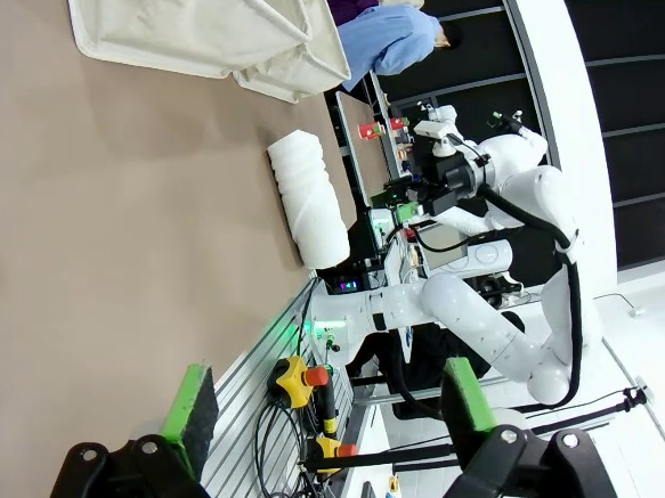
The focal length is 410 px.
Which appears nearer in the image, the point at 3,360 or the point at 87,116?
the point at 3,360

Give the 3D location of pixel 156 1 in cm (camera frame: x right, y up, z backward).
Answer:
(-13.3, 19.1, -25.8)

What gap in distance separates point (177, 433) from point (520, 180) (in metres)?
0.69

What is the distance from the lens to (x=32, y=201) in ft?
0.71

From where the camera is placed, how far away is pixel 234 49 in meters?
0.40

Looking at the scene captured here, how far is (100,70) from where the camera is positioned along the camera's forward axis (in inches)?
11.61

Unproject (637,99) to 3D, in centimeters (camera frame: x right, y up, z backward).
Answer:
(344.5, 170.1, -355.8)

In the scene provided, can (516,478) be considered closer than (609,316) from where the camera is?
Yes

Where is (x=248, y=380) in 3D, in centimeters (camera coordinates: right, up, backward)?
(-14.9, -23.2, -69.8)

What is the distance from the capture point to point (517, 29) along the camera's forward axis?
12.704ft

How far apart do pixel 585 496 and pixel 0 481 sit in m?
0.26

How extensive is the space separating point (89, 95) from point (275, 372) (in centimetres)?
62.6

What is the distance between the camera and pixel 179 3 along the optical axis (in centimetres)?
26.7

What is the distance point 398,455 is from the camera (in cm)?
66.8

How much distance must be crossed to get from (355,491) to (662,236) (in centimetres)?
489.1

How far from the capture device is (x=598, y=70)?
3614 millimetres

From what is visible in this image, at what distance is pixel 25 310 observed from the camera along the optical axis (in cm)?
19.8

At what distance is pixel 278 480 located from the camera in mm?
691

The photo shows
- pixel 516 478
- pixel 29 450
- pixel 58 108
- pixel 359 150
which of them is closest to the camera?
pixel 516 478

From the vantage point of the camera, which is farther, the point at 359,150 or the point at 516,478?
the point at 359,150

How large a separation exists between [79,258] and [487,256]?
14.246ft

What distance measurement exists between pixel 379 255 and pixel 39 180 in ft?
6.37

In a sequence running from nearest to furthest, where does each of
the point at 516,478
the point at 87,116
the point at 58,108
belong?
the point at 516,478 → the point at 58,108 → the point at 87,116
